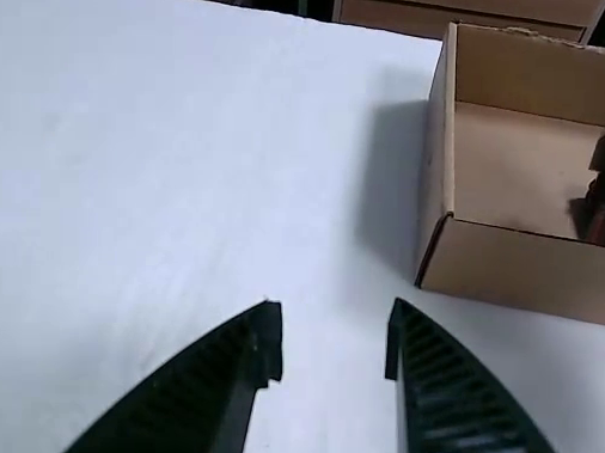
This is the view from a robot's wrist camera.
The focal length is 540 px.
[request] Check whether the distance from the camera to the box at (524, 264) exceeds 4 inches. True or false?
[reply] true
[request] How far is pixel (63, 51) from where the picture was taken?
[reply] 13.8 inches
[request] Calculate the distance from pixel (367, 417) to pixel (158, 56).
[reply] 10.4 inches
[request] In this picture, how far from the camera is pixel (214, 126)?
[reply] 12.3 inches
